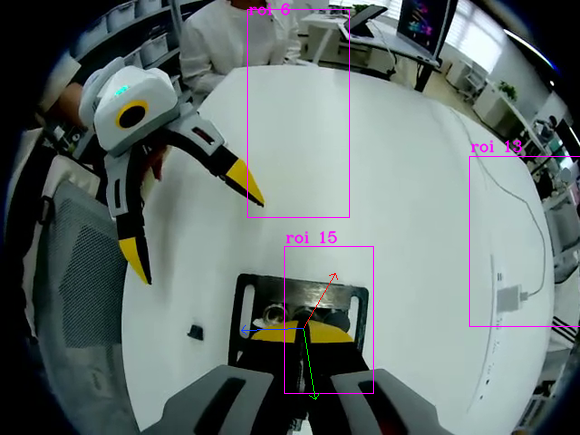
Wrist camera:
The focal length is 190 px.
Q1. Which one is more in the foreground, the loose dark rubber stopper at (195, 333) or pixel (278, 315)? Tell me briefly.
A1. Pixel (278, 315), I think.

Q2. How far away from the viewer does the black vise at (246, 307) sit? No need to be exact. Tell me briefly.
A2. Depth: 18cm.

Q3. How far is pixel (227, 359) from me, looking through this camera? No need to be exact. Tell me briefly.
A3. About 16cm.

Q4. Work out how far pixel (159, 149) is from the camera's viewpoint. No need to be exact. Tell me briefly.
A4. About 16cm from the camera.

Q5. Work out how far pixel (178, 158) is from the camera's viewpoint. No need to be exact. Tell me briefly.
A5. About 25cm from the camera.

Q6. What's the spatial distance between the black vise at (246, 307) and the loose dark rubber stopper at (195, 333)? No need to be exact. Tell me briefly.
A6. Best guess: 7cm.

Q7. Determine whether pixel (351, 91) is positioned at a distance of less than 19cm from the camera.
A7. no

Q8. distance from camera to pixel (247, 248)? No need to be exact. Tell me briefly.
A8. Around 20cm.

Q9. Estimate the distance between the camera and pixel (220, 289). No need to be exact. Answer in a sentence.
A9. I'd estimate 19cm.

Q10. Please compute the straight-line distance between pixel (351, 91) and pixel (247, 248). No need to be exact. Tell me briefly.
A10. Around 38cm, point to point.

